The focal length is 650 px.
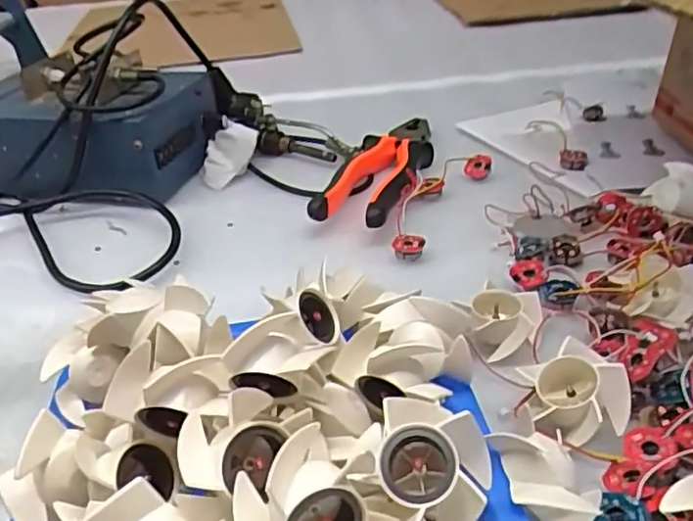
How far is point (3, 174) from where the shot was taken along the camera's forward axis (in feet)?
1.626

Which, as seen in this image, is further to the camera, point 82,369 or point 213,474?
point 82,369

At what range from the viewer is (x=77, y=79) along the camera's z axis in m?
0.488

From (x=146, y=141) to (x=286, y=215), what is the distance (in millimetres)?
113

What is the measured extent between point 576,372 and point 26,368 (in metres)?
0.269

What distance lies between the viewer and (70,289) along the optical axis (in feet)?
1.285

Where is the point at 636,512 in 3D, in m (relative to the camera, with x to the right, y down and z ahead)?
(0.102, 0.088, 0.230)

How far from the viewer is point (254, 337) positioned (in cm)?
21.6

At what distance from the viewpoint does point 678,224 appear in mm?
369

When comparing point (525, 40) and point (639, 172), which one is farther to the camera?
point (525, 40)

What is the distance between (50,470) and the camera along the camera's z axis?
0.215 meters

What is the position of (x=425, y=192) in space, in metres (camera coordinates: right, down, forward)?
(0.054, -0.047, 0.451)

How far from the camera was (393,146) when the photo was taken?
49.5 cm

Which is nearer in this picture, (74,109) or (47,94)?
(74,109)

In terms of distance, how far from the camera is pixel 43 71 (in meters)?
0.494

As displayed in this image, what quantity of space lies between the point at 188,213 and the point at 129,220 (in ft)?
0.140

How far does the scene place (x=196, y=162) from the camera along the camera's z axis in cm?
50.5

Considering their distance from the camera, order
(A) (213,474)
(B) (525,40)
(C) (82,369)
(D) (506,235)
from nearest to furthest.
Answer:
1. (A) (213,474)
2. (C) (82,369)
3. (D) (506,235)
4. (B) (525,40)

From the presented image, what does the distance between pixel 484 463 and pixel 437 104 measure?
49.3 cm

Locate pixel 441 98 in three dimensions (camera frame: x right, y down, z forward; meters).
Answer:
(0.095, -0.161, 0.649)

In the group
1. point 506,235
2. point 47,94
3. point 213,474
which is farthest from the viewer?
point 47,94

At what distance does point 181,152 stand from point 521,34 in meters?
0.570

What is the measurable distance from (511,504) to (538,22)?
0.779 m
